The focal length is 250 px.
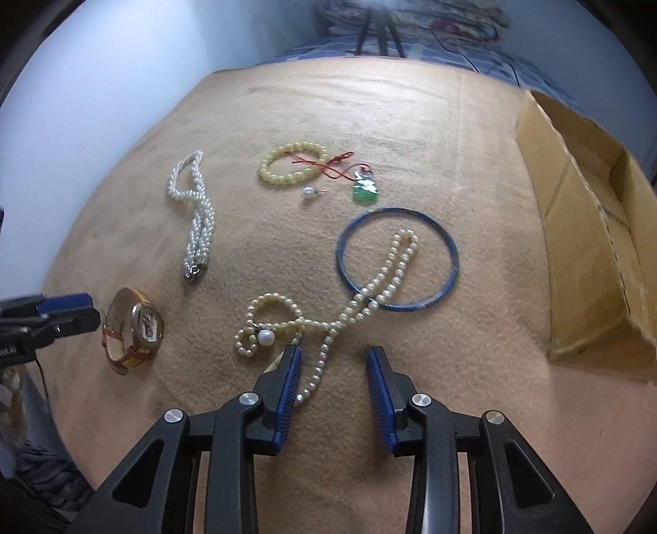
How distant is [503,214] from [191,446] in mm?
213

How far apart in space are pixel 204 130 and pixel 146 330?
284 mm

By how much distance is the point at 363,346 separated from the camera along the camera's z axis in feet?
0.40

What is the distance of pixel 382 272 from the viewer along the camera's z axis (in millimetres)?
136

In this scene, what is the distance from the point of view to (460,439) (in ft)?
0.20

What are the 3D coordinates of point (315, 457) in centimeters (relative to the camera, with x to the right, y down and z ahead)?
(-0.7, 8.2, 10.1)

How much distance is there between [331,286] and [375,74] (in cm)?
36.3

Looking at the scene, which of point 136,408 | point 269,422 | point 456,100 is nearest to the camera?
point 269,422

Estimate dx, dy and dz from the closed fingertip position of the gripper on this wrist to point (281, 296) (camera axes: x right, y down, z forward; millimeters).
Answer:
(-28, -31, 10)

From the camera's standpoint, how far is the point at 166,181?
22.4cm

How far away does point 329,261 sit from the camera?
0.477ft

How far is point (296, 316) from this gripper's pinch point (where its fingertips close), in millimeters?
28

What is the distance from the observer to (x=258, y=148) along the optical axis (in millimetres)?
216

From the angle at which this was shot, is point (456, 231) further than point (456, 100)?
No

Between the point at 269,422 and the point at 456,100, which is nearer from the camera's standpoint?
the point at 269,422

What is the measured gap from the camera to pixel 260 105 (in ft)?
0.90

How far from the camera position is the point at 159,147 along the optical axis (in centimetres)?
28.0

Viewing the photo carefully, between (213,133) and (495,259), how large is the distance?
33.3 cm

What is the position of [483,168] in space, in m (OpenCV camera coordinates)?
(0.129, -0.099, 0.167)

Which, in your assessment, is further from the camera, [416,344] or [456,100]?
[456,100]

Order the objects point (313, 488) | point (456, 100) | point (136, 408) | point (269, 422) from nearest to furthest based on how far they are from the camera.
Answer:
point (269, 422), point (313, 488), point (136, 408), point (456, 100)

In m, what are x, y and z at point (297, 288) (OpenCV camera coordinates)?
(-0.018, 0.001, 0.141)

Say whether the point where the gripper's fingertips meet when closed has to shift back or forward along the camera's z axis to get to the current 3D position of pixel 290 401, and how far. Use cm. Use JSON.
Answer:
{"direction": "back", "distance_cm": 3.9}

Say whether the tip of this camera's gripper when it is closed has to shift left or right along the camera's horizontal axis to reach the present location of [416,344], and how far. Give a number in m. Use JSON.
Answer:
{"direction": "right", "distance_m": 0.041}

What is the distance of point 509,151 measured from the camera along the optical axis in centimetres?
17.5

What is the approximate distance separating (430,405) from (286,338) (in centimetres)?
8.1

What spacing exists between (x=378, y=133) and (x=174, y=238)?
20.2 centimetres
